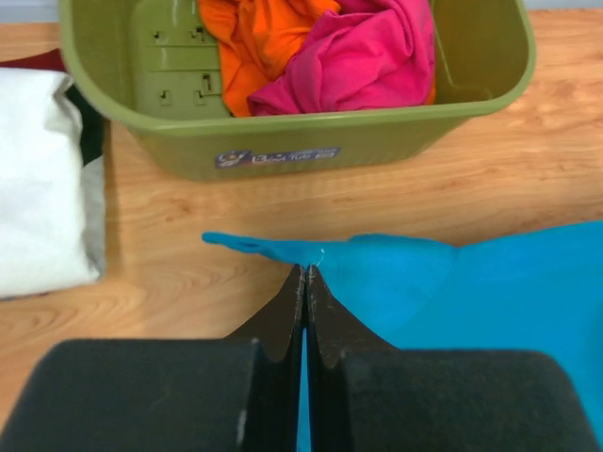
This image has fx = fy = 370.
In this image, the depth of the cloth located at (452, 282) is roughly 37.9 cm.
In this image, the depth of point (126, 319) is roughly 36.4 cm.
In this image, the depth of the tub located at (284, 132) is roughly 27.1 cm.
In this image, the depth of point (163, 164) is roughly 35.2 cm.
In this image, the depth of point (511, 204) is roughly 48.1 cm.
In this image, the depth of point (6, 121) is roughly 30.4 cm.
